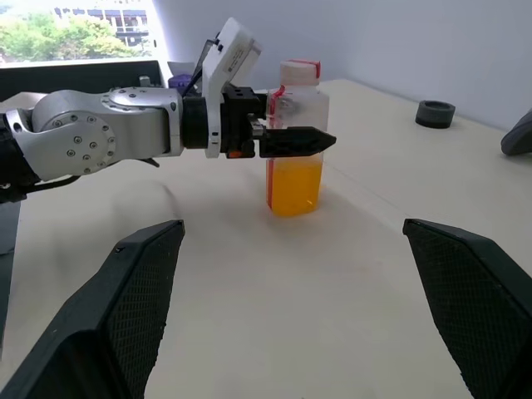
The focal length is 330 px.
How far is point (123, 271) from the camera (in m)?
0.07
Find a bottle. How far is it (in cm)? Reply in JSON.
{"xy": [298, 104], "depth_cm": 29.4}
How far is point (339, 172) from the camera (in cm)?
45.0
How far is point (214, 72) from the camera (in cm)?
27.0
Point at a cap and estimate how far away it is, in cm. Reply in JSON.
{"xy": [298, 72], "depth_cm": 28.4}
